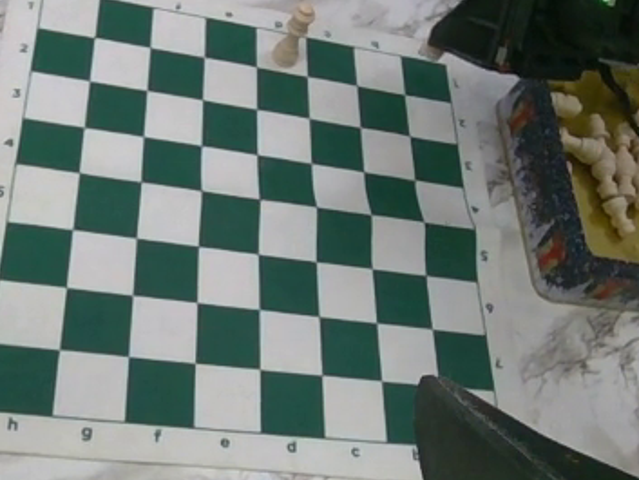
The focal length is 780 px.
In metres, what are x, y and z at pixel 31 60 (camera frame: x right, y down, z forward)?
(-0.183, -0.114, 0.486)

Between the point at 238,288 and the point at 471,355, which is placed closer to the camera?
the point at 238,288

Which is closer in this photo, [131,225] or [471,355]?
[131,225]

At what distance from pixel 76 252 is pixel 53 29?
166 mm

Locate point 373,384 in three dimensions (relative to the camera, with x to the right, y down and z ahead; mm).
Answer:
(30, 84, 459)

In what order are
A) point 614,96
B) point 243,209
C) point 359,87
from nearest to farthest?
point 243,209 → point 359,87 → point 614,96

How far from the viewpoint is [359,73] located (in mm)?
581

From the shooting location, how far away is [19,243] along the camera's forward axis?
0.421m

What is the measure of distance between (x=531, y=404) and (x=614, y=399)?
0.062m

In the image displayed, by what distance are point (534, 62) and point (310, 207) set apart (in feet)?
0.505

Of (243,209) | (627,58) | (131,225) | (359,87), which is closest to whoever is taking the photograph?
(627,58)

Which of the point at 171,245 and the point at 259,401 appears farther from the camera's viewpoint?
the point at 171,245

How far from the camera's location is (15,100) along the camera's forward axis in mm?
466

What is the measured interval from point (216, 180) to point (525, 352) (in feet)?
0.732

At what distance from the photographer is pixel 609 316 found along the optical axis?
1.809ft

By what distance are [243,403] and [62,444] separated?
100 millimetres

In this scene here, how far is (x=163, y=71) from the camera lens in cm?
51.8

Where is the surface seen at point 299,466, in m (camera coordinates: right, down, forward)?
(-0.011, 0.122, 0.418)

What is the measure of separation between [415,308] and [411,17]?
25.4 centimetres

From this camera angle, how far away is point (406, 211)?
53.3cm

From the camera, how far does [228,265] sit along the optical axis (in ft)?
1.518

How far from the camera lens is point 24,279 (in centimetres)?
41.2

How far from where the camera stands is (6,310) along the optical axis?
40.0 centimetres
